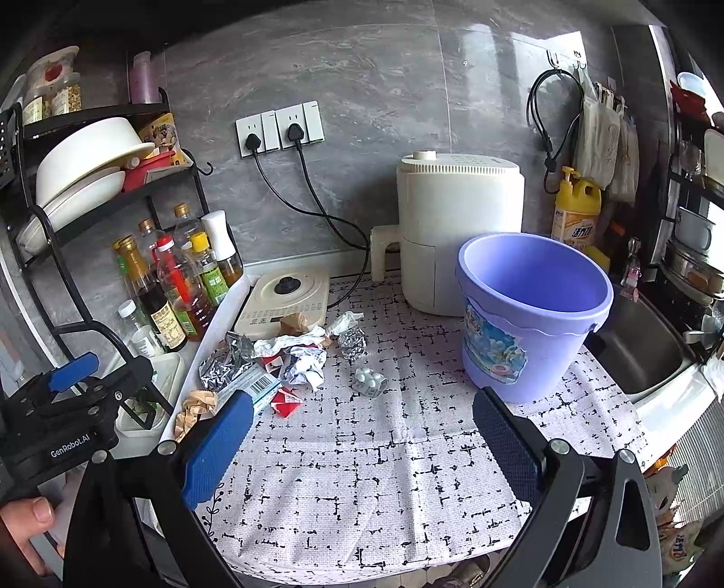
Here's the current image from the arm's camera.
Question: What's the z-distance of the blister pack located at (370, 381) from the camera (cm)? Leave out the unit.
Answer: 35.3

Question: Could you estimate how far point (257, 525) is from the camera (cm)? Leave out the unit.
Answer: 22.1

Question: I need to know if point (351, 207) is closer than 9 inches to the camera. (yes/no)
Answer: no

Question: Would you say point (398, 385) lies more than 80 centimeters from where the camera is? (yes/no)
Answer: no

